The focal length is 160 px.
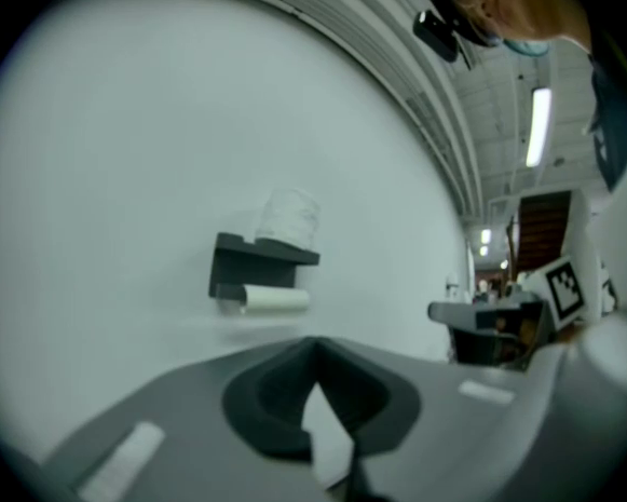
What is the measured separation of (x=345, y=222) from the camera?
465 mm

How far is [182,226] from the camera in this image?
0.773ft

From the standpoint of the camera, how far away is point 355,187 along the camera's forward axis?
1.695ft

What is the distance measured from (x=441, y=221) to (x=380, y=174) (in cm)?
115.5

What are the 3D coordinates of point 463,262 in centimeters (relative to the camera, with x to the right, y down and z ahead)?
(267.1, 19.2, 227.6)

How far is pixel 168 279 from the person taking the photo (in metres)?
0.214

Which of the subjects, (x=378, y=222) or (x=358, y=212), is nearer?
(x=358, y=212)

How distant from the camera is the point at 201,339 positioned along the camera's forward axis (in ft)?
0.751

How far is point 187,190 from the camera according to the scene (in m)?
0.242

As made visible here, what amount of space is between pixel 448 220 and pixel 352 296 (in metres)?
1.909

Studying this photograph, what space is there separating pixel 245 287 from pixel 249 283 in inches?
3.19

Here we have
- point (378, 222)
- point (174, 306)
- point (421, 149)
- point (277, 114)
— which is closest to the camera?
point (174, 306)

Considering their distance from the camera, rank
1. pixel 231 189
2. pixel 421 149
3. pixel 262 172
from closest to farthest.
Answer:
1. pixel 231 189
2. pixel 262 172
3. pixel 421 149

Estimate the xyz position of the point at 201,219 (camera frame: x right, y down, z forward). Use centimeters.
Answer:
(-19.8, -5.7, 25.5)

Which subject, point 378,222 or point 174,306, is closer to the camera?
point 174,306

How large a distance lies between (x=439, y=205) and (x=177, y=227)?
189.1 centimetres

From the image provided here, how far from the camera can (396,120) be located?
0.981 metres

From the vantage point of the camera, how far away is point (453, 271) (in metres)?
1.508

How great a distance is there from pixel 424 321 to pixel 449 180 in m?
2.806

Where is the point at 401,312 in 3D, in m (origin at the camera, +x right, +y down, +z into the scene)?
(0.382, 0.265, 0.623)

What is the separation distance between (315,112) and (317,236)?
434 millimetres

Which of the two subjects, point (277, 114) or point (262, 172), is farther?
point (277, 114)

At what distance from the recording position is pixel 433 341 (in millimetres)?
907
